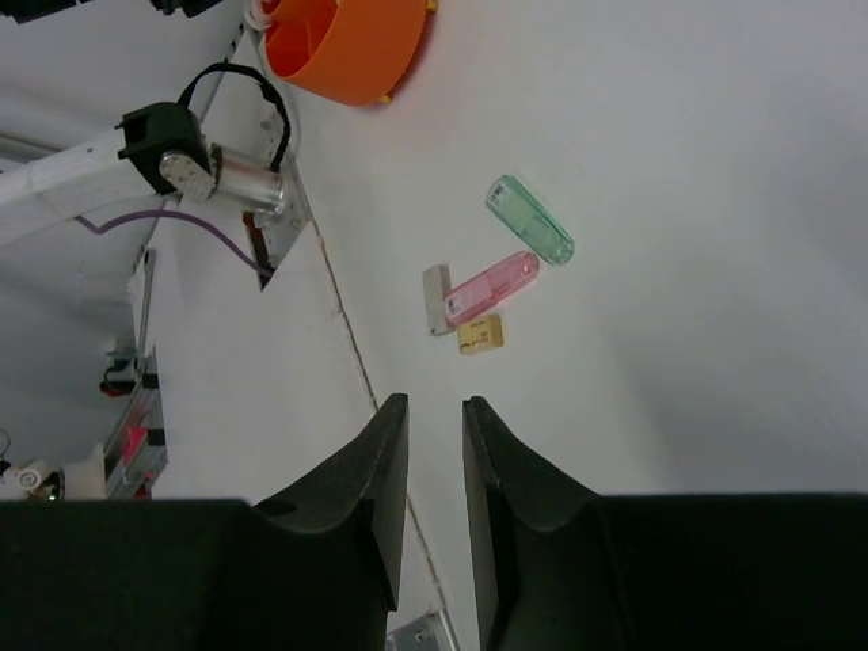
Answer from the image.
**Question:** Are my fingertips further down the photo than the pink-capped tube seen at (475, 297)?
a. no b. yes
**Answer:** b

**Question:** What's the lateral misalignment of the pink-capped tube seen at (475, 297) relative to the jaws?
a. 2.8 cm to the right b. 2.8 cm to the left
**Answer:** a

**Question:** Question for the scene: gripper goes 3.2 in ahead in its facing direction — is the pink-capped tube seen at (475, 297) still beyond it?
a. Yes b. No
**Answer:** a

